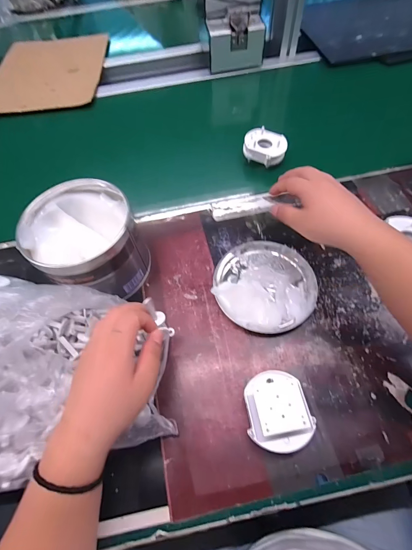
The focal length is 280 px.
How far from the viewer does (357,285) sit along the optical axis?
367mm

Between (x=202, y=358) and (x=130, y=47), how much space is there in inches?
54.07

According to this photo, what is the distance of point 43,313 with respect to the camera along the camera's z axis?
0.260 meters

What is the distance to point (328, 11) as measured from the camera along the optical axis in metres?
0.796

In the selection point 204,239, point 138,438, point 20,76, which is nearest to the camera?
point 138,438

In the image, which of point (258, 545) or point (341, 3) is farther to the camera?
point (341, 3)

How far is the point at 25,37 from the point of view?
0.983 metres

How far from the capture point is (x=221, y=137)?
2.556ft

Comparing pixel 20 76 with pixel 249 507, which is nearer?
pixel 249 507

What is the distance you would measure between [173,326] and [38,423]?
6.54 inches

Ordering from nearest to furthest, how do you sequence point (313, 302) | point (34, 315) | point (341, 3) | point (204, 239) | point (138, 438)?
1. point (34, 315)
2. point (138, 438)
3. point (313, 302)
4. point (204, 239)
5. point (341, 3)

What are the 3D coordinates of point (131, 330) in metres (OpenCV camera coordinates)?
(-0.066, 0.049, 0.249)

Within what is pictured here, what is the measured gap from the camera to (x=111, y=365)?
0.764 feet

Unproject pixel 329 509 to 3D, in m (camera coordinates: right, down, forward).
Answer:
(0.200, 0.381, 0.455)

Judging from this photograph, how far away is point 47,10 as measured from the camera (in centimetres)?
98.8

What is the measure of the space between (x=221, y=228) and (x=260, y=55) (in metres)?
0.502

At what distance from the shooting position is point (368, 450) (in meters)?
0.275

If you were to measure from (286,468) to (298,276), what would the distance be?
219 mm

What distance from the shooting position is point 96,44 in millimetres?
758

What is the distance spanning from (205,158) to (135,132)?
200 mm

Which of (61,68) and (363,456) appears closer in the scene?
(363,456)

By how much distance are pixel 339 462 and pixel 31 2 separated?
1.476 meters

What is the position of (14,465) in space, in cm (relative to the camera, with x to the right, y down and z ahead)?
(-17.1, 17.0, 24.9)
